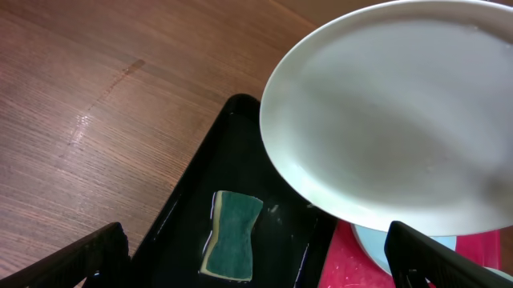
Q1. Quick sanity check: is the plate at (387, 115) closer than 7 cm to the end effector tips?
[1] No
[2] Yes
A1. [1] No

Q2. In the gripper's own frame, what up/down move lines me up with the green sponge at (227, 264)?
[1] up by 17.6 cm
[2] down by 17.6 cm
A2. [2] down by 17.6 cm

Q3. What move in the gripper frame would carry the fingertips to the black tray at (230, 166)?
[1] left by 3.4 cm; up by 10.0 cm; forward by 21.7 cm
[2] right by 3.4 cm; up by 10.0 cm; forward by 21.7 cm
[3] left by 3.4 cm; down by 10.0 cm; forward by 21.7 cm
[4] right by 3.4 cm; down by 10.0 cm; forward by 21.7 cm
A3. [3] left by 3.4 cm; down by 10.0 cm; forward by 21.7 cm

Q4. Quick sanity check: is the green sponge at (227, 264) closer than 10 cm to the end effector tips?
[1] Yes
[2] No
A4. [2] No

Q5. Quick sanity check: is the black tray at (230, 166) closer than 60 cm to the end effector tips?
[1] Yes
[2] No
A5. [1] Yes

